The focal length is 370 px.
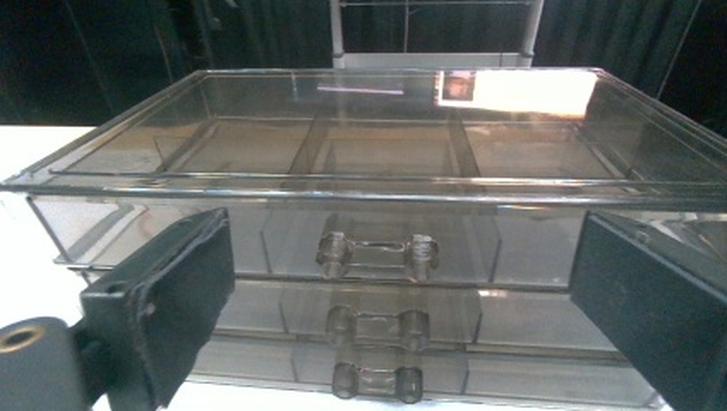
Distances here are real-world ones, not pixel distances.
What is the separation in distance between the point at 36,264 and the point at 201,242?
238 mm

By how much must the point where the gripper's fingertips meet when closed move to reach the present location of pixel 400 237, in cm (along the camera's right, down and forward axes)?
(0.2, 0.3, 0.0)

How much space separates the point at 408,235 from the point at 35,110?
5.446ft

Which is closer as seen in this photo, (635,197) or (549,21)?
(635,197)

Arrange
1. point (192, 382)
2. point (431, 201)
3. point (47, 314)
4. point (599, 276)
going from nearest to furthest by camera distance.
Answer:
1. point (599, 276)
2. point (431, 201)
3. point (192, 382)
4. point (47, 314)

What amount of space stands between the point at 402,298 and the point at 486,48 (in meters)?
1.93

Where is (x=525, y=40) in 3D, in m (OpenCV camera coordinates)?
(0.622, -0.632, 1.419)

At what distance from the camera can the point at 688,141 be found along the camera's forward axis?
132mm

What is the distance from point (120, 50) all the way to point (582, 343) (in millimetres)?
1525

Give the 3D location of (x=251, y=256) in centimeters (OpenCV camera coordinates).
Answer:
(-3.6, 1.6, 11.9)

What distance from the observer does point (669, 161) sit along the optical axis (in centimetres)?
13.5

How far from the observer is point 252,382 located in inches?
6.42

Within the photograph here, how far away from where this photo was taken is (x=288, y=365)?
0.15 meters

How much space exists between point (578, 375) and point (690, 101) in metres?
1.26

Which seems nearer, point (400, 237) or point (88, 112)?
point (400, 237)

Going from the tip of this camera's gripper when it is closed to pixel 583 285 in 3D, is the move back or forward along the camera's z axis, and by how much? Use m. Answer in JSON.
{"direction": "back", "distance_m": 0.029}

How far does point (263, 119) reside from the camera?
0.694ft

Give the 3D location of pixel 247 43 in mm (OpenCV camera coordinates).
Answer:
(-549, -769, 1767)

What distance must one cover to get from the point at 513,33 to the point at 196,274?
6.563ft

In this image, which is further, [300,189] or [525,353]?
[525,353]

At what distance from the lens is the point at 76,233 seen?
121mm

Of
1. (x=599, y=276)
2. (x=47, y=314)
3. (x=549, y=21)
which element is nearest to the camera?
(x=599, y=276)

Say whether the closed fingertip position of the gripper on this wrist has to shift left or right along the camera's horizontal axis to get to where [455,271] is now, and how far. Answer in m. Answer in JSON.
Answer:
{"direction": "right", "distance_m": 0.020}

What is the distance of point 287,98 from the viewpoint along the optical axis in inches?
8.35

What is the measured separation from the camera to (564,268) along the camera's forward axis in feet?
0.33

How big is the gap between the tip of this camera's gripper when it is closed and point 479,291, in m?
0.04

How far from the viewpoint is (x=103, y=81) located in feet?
4.08
